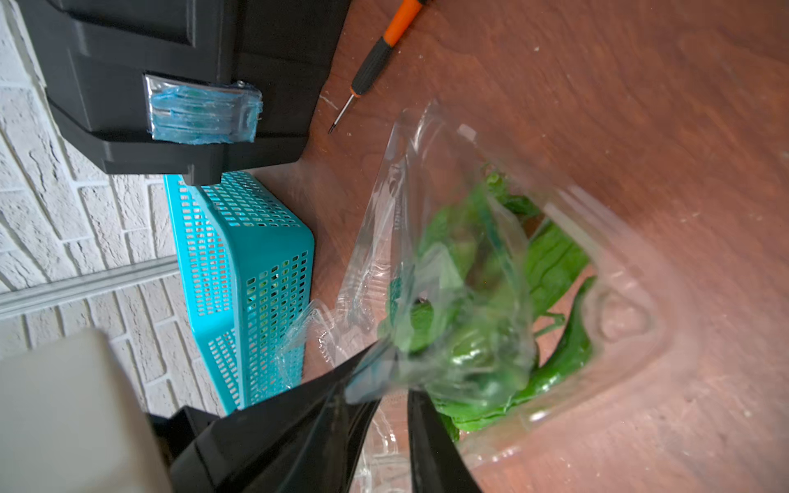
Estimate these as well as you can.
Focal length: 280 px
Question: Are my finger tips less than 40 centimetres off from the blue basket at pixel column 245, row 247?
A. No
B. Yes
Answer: B.

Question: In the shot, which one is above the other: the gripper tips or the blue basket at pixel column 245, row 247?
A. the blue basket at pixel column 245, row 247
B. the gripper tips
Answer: A.

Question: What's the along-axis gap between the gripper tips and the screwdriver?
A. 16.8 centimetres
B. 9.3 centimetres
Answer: A.

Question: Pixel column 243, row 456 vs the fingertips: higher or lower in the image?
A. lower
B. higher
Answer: A.

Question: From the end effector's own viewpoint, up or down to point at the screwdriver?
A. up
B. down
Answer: A.

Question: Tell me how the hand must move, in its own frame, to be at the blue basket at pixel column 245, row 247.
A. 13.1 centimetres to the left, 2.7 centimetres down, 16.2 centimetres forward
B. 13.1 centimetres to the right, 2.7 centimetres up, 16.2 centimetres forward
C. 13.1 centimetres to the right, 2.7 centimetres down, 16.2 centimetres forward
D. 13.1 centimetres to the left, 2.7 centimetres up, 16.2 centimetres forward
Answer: A.

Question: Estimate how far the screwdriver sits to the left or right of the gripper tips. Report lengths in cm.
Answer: 0.8 centimetres to the left

